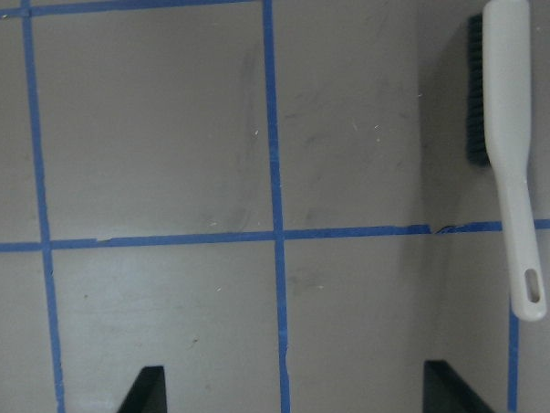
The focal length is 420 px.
Along the tool's pointing axis, how far past the tip is the brush handle located at (526, 280)? Tell me briefly.
=> 19.7 centimetres forward.
Is the brush handle located at (526, 280) leftwards compared to the claw? Yes or no?
=> No.
